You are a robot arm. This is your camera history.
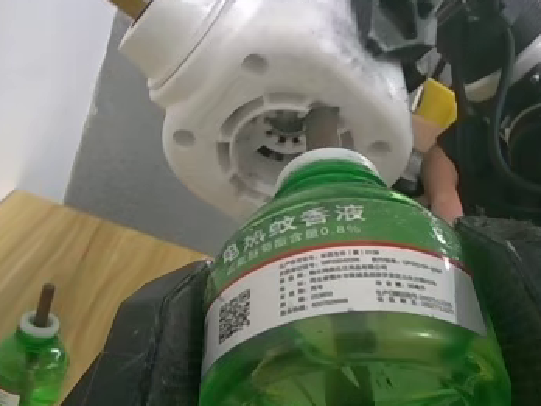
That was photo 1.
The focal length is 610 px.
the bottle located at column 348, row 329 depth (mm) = 71
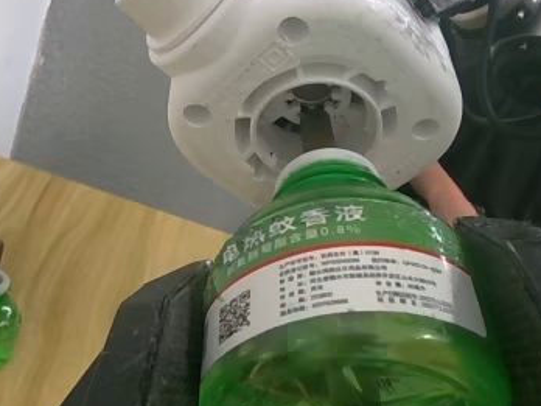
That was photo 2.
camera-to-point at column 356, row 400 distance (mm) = 74
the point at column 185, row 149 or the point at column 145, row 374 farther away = point at column 185, row 149
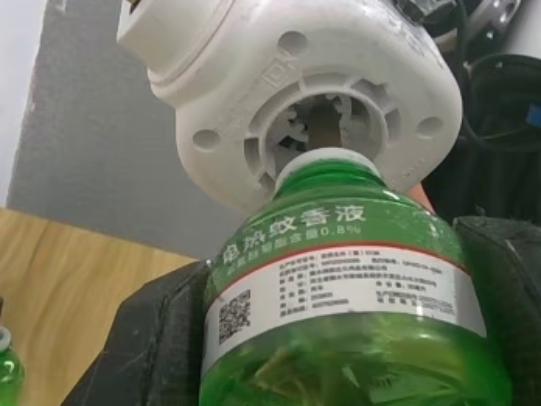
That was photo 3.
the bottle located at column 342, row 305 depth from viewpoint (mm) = 71
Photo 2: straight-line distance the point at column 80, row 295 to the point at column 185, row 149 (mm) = 306
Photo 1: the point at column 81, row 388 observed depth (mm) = 70
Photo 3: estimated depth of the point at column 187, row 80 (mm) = 120
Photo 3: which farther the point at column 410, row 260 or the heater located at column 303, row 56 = heater located at column 303, row 56
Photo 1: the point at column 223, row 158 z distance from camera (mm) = 148
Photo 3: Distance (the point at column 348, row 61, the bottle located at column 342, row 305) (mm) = 62
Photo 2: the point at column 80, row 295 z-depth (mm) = 406
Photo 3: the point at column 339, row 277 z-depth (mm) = 74
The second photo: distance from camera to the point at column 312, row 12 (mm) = 107
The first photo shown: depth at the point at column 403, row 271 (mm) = 75
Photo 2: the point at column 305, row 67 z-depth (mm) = 115
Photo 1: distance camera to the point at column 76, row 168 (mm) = 799
